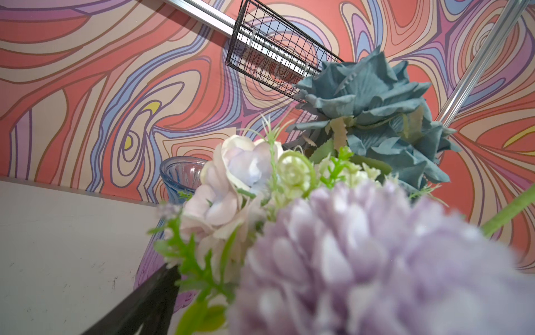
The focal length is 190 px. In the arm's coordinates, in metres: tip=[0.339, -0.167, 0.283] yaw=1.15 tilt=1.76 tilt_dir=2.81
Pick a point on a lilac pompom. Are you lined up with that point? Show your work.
Lilac pompom: at (361, 263)
Spot straight below the gripper: below the image
Error right in the image ≈ 0.008 m
Error up in the image ≈ -0.037 m (measured parallel to the ground, though from here the point appears above the landing spot)
Image right, in the arm's axes = (cos(yaw), sin(yaw)) = (cos(1.15), sin(1.15)) = (0.408, 0.913)
Image up, in the arm's axes = (-sin(yaw), cos(yaw)) = (-0.913, 0.408)
Move = error right × image right + error up × image up = 0.008 × (0.408, 0.913) + (-0.037) × (-0.913, 0.408) = (0.037, -0.008) m
Goal = tip + move = (0.339, -0.167) + (0.037, -0.008) = (0.376, -0.175) m
Distance to move = √(0.037² + (-0.008)²) = 0.038 m
Lined up (within 0.02 m)? 0.038 ≥ 0.02, so no
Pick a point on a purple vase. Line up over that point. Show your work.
Purple vase: at (181, 169)
Spot straight below the gripper: below the image
Error right in the image ≈ -0.119 m
Error up in the image ≈ 0.202 m
Image right, in the arm's axes = (cos(yaw), sin(yaw)) = (cos(1.15), sin(1.15)) = (0.408, 0.913)
Image up, in the arm's axes = (-sin(yaw), cos(yaw)) = (-0.913, 0.408)
Move = error right × image right + error up × image up = -0.119 × (0.408, 0.913) + 0.202 × (-0.913, 0.408) = (-0.233, -0.026) m
Goal = tip + move = (0.339, -0.167) + (-0.233, -0.026) = (0.106, -0.193) m
Distance to move = √((-0.233)² + (-0.026)²) = 0.234 m
Lined up to begin with (within 0.02 m)? 0.234 ≥ 0.02, so no
